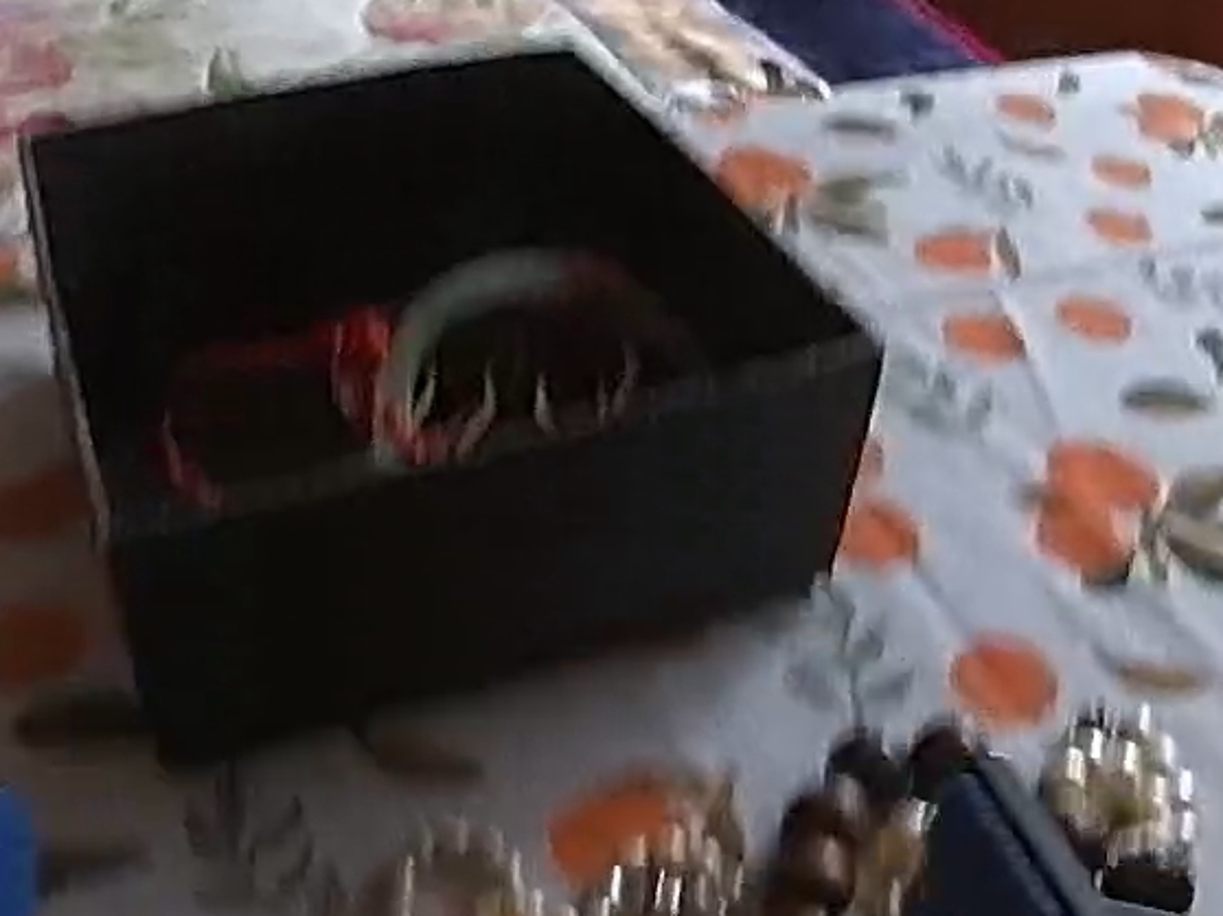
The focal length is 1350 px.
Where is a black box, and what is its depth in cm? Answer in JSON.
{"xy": [334, 594], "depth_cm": 20.1}
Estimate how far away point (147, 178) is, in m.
0.28
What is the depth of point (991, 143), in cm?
38.9
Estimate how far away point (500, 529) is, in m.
0.20
